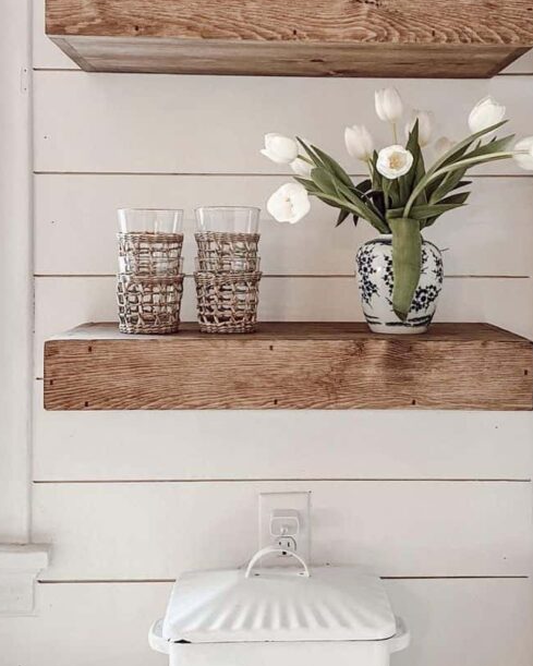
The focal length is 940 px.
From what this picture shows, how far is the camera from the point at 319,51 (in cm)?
105

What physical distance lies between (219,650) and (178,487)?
26 centimetres

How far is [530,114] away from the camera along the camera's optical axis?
1.21 metres

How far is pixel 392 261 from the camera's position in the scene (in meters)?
1.04

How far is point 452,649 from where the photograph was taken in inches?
49.9

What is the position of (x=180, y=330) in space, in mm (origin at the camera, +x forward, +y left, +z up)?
(1113, 101, 3)

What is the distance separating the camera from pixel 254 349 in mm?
1014

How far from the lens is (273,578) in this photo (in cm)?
114

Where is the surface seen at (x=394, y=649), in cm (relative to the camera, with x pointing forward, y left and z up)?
(106, -14, -35)

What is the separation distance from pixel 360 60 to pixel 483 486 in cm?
58

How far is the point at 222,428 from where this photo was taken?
1248 mm

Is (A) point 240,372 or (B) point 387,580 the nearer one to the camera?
(A) point 240,372

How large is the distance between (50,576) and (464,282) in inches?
26.2

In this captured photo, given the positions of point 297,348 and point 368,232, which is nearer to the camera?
point 297,348

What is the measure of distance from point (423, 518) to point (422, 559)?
2.2 inches

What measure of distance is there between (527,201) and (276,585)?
0.59m

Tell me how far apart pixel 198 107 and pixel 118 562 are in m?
0.61

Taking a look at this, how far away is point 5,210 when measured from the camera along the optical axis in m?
1.22

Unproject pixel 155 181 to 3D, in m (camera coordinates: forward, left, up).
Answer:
(1.22, 0.15, 0.20)

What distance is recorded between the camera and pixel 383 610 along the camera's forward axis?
3.53 ft

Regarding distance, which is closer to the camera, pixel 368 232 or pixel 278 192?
pixel 278 192
